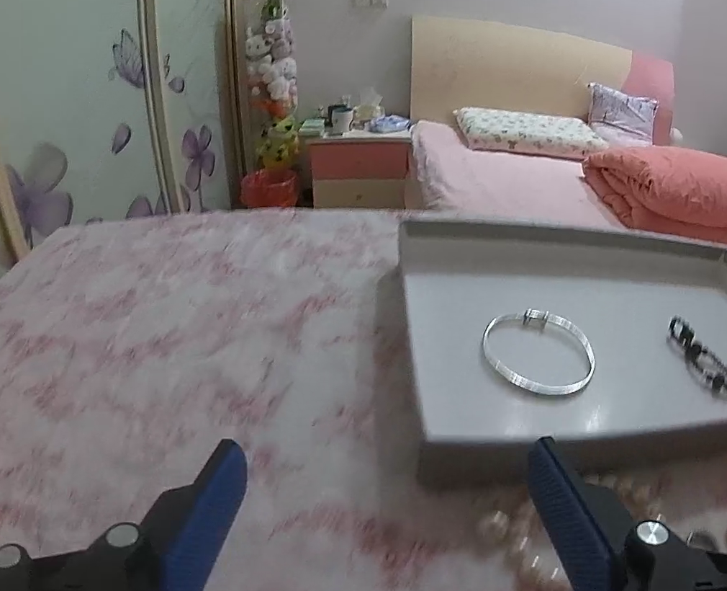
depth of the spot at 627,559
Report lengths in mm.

about 60 millimeters

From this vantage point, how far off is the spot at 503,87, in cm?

about 195.4 centimeters

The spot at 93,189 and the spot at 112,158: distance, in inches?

about 5.5 inches

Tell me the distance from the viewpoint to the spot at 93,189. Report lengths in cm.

about 102.4 centimeters

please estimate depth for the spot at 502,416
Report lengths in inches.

about 8.3 inches

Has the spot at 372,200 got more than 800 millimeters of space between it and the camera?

yes

